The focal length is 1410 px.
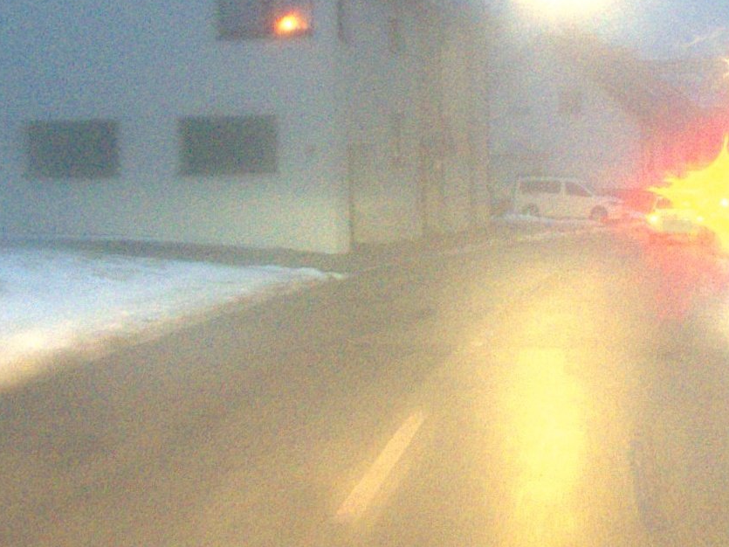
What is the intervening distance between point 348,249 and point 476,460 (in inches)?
848

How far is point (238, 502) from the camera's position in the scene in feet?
22.3

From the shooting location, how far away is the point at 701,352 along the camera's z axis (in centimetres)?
1318

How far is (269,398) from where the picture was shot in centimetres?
992

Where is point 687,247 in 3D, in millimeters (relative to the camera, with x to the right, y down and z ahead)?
(8566, -625, 36855)

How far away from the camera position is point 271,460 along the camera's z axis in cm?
769

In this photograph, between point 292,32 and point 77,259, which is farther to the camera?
point 292,32

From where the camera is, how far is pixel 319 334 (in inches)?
551

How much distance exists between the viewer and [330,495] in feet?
23.3

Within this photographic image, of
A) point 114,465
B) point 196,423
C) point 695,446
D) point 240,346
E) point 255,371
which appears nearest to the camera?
point 114,465

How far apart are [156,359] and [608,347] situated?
13.1ft

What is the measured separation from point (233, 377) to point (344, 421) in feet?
7.99

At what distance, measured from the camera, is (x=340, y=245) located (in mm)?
28707

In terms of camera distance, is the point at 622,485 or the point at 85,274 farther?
the point at 85,274

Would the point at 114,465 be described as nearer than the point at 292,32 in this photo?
Yes

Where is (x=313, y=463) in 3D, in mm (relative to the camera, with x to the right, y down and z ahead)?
(-256, 953, 7637)

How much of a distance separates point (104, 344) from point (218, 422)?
3.81m

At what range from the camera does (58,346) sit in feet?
39.8

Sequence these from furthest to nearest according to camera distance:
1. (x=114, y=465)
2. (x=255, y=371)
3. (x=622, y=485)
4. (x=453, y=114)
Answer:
1. (x=453, y=114)
2. (x=255, y=371)
3. (x=114, y=465)
4. (x=622, y=485)

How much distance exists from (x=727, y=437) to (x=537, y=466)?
1402 mm

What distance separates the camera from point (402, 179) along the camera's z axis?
3398 cm

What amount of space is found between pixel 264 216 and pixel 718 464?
21.8 metres

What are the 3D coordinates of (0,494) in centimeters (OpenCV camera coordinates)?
(-170, 98, 704)
